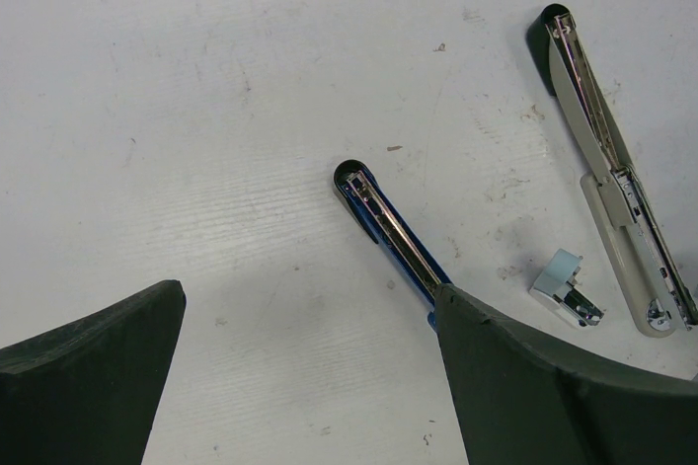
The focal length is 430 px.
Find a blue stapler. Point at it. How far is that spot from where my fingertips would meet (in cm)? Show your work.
Where the fingertips would meet: pixel (307, 290), depth ≈ 14.9 cm
Blue stapler: pixel (390, 232), depth ≈ 31.8 cm
Forward = object depth − fingertip depth = 31.8 − 14.9 = 16.9 cm
Right of the fingertips ≈ 5.6 cm
Down from the fingertips ≈ -2.4 cm
Straight-line distance = √(forward² + right² + down²) = √(16.9² + 5.6² + (-2.4)²) = 18.0 cm
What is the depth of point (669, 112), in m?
0.370
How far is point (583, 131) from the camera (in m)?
0.341
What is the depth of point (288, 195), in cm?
33.7
